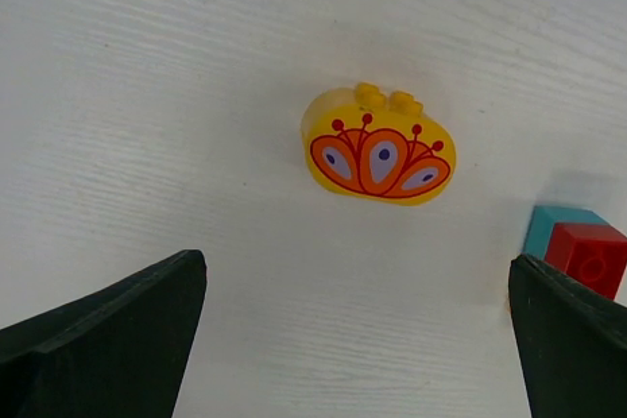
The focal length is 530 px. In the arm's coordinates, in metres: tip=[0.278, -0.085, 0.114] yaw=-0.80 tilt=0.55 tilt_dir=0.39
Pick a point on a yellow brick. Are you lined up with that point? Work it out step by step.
Yellow brick: at (378, 148)
Spot straight below the gripper: (322, 184)
Offset right in the image ≈ 0.022 m
Offset up in the image ≈ 0.014 m
Image right, in the arm's axes = (cos(yaw), sin(yaw)) = (cos(-0.80), sin(-0.80)) = (0.697, -0.717)
Image up, in the arm's axes = (-sin(yaw), cos(yaw)) = (0.717, 0.697)
Move = offset right × image right + offset up × image up = 0.022 × (0.697, -0.717) + 0.014 × (0.717, 0.697) = (0.025, -0.006) m
Goal = tip + move = (0.278, -0.085) + (0.025, -0.006) = (0.303, -0.091) m
Distance to move = √(0.025² + (-0.006)²) = 0.026 m
Lined up (within 0.02 m)? 0.026 ≥ 0.02, so no
